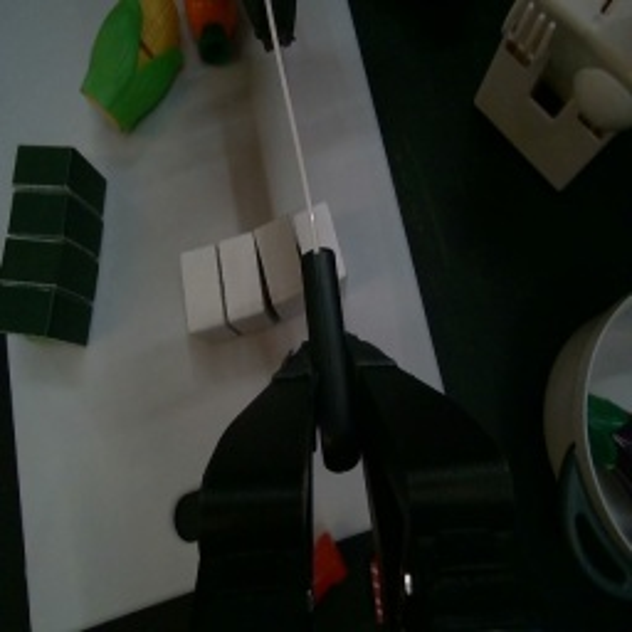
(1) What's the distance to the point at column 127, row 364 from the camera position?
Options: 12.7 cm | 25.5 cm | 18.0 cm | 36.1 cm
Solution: 25.5 cm
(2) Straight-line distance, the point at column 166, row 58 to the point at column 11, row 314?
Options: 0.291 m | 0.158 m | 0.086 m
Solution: 0.158 m
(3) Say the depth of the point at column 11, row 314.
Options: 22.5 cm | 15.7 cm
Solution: 22.5 cm
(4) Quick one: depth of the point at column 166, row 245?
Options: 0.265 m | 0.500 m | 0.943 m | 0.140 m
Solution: 0.265 m
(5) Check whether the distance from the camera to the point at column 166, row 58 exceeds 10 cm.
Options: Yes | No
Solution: Yes
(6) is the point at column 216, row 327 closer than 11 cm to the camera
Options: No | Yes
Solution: No
